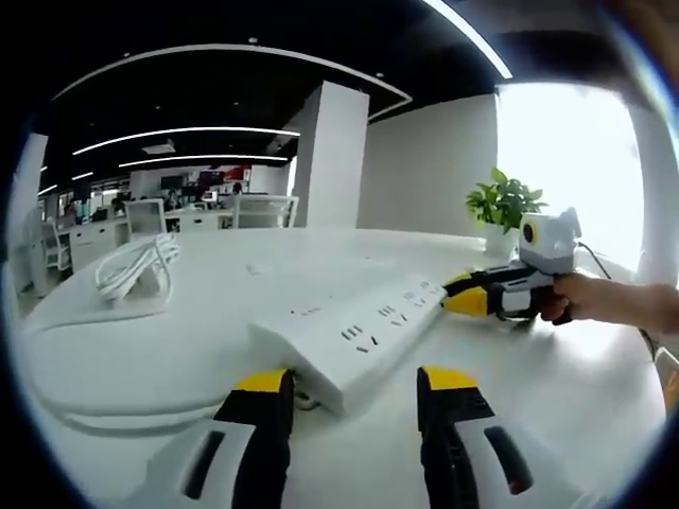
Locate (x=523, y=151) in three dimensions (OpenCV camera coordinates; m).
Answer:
(1.783, -1.196, 1.540)

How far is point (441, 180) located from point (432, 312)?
8.554 ft

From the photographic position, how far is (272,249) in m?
0.486

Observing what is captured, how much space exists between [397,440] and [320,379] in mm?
55

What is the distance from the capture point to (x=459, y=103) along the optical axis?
6.280 ft

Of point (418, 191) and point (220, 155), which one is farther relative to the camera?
point (220, 155)

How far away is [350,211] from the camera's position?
2.972 metres

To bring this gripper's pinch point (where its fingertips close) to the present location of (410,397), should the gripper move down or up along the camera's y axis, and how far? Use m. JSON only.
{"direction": "down", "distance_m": 0.034}

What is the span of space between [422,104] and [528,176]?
169.7cm

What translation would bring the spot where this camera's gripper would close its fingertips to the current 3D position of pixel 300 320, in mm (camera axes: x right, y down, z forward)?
(-31, -14, 24)

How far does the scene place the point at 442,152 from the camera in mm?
2277

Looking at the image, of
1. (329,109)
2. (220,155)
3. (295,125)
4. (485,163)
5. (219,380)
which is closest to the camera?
(219,380)

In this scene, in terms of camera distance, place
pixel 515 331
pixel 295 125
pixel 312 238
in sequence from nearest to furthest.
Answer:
pixel 515 331
pixel 312 238
pixel 295 125

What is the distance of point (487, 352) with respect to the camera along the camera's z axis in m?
0.171

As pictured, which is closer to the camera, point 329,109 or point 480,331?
point 480,331

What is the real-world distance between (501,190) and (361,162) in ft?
7.933

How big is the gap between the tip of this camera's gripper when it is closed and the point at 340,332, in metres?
0.022

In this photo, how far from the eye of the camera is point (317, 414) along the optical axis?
0.108 meters

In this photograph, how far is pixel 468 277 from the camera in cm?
25.7

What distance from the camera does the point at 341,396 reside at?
106 millimetres

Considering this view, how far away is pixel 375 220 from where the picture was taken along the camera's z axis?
3.406m

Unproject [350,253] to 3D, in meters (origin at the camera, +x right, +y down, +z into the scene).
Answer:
(0.002, -0.031, 0.513)

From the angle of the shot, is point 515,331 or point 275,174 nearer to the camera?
point 515,331

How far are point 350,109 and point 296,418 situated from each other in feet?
10.427

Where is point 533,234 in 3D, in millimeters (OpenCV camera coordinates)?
(220, -39, 200)

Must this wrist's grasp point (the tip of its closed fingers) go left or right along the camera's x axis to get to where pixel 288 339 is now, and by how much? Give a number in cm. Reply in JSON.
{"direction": "left", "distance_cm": 3.4}

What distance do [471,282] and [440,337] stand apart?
9.7 centimetres
